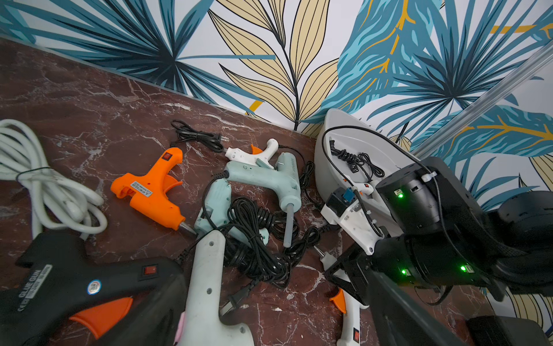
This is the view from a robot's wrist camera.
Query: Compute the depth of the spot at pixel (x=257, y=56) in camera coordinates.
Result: Around 44.7 cm
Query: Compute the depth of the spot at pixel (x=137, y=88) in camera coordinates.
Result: Around 39.9 cm
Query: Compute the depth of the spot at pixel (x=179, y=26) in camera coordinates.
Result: Around 38.4 cm
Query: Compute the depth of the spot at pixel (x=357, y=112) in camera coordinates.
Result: Around 61.1 cm
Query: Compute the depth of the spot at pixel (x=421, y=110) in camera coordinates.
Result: Around 64.4 cm
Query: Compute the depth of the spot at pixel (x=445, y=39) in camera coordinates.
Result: Around 48.5 cm
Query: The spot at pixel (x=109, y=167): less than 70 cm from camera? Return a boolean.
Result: True
